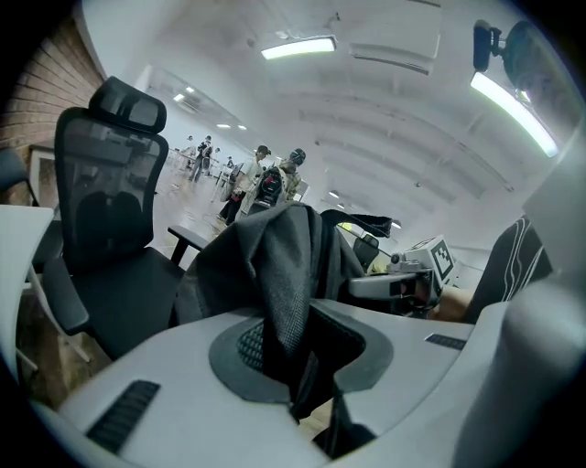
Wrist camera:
- what is distance of the bag at (274, 252) to the camera
Report lengths in centimeters. Answer in JSON.
- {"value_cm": 9.7}
- Guess how far the point at (409, 296) is from the lens. Report lengths in centimeters. Answer in JSON.
- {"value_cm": 15.3}
- From the point at (250, 253), how far is the bag at (274, 252)? Report lengths in centimeters. Answer in JSON.
- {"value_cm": 1.7}
- Measure how far the point at (378, 139) and the point at (328, 280) are from each other. Report lengths in centimeters. Answer in JSON.
- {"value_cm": 412.6}
